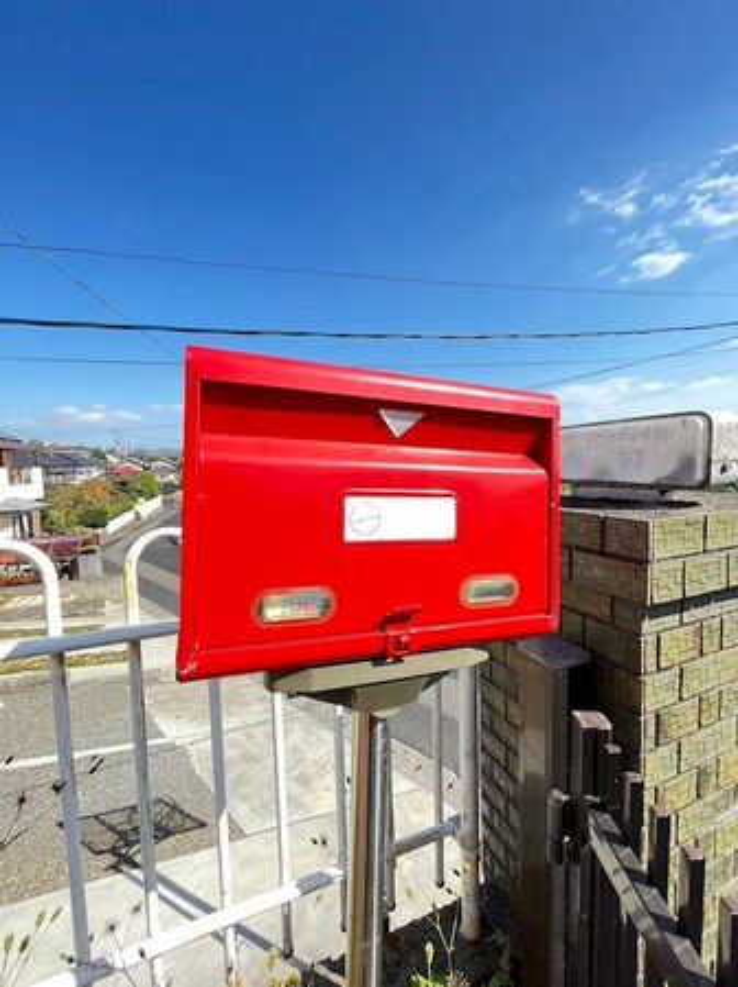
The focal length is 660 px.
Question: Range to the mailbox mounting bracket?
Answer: 70.5 cm

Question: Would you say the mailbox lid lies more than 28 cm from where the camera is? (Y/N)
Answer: Y

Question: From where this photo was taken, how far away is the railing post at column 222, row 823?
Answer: 104.9 cm

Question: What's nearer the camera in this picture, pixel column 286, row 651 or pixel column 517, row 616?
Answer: pixel column 286, row 651

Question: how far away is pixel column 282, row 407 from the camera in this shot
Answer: 64.6 cm

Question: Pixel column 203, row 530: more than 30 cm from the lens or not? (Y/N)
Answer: Y

